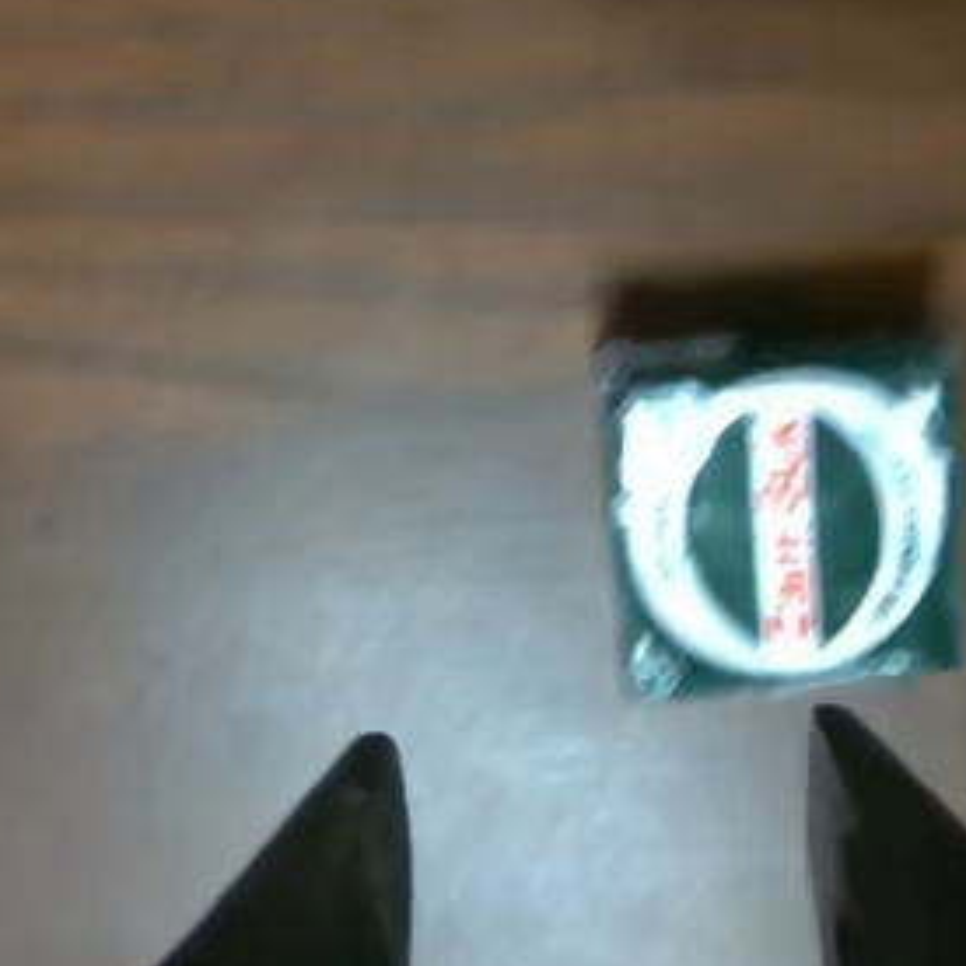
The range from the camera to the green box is 0.195 metres.
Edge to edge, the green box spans 0.061 metres.
